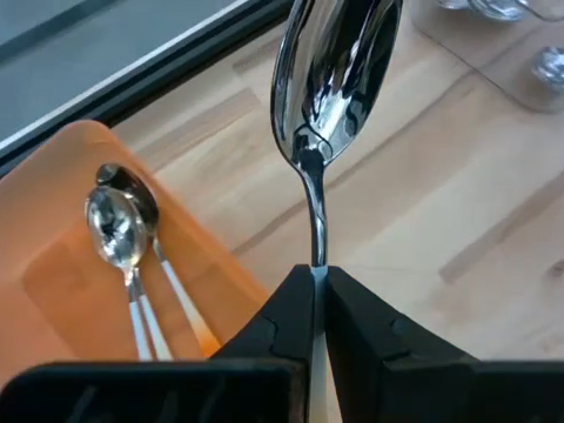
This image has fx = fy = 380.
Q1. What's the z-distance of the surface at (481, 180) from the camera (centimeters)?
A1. 27.3 cm.

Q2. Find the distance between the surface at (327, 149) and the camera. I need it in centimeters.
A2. 10.1 cm.

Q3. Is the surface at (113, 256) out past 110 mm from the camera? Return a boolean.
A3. True

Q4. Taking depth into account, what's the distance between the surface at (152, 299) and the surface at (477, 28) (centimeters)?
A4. 32.6 cm.

